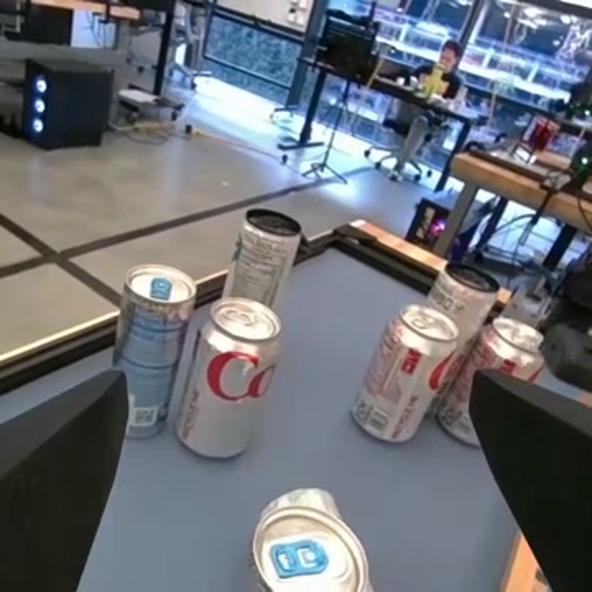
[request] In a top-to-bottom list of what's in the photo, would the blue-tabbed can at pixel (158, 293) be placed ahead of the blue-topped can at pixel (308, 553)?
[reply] yes
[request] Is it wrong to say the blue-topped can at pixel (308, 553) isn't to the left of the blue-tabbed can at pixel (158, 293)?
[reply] no
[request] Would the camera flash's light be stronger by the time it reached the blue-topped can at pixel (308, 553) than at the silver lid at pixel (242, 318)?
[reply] yes
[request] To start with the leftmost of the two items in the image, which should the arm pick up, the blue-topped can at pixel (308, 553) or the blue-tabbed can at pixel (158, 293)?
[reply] the blue-tabbed can
